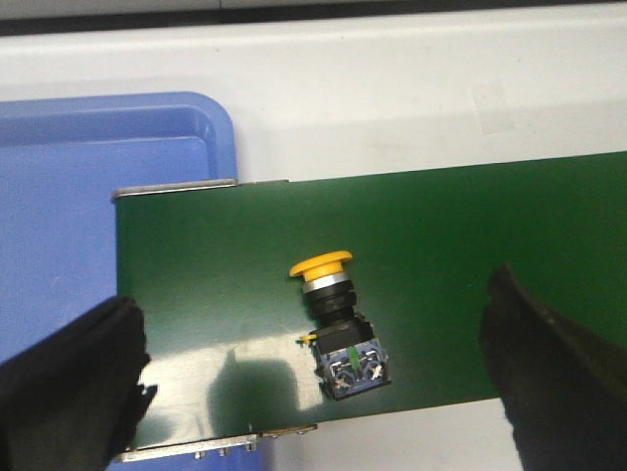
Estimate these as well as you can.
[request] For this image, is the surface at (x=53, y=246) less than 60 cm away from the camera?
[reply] Yes
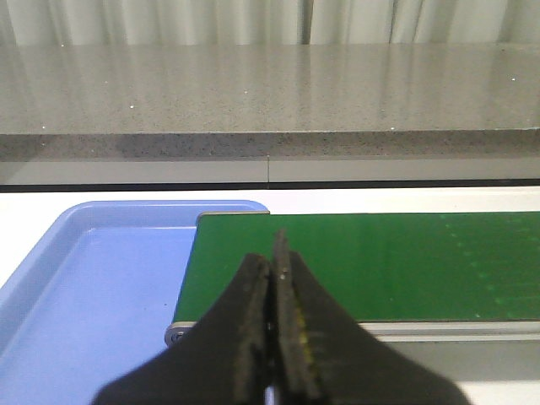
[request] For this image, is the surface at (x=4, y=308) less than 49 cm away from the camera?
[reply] Yes
